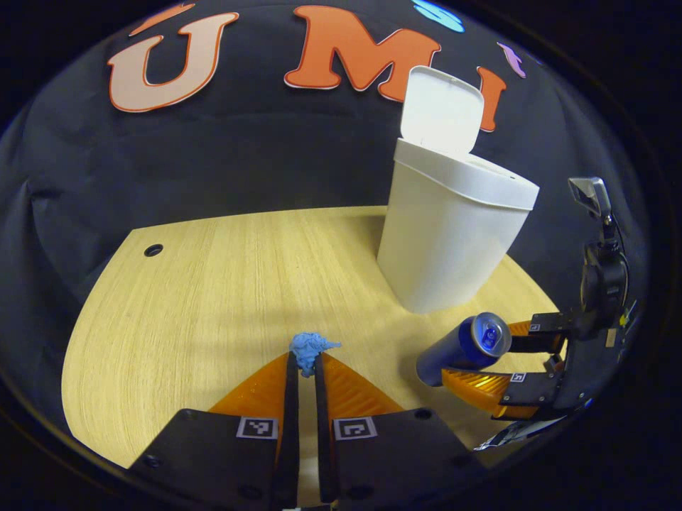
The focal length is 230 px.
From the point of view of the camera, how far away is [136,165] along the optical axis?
339mm

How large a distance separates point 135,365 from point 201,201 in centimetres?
48.9

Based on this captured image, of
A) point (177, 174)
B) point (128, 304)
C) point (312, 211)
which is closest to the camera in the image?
point (128, 304)

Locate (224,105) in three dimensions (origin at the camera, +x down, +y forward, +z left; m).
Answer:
(-0.381, 0.345, 0.234)

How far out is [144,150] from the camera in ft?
1.068

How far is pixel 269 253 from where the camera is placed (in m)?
0.468

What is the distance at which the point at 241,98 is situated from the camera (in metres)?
0.348

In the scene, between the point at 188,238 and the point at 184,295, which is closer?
the point at 184,295

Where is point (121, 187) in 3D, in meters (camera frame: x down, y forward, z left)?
(-0.208, 0.349, 0.549)

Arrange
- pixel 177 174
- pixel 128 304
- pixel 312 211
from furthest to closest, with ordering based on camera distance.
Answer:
pixel 312 211 → pixel 177 174 → pixel 128 304

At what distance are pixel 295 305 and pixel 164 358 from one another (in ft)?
0.791

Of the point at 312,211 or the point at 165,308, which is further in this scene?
the point at 312,211

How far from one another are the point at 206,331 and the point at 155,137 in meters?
0.499

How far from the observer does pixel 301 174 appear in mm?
578

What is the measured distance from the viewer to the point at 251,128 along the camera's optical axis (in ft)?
1.376

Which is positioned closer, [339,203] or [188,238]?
[188,238]

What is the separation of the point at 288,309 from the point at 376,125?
562mm

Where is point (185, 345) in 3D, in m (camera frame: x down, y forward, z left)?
(0.155, 0.257, 0.227)

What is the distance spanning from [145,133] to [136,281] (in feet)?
1.282

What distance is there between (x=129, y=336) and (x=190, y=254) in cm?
24.9

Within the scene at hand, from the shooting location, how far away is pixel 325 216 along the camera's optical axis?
63.2cm

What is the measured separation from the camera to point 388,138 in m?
0.565

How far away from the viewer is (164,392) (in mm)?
182
